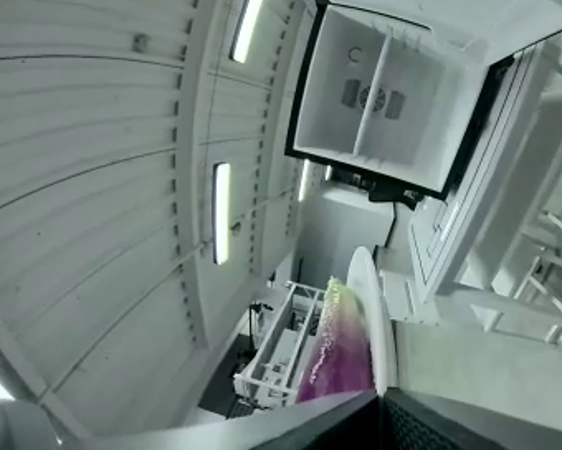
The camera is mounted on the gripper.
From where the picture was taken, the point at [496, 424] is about 0.04 m away.
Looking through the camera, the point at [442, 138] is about 0.34 m away.
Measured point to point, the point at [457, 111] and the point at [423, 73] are 0.08 m apart.
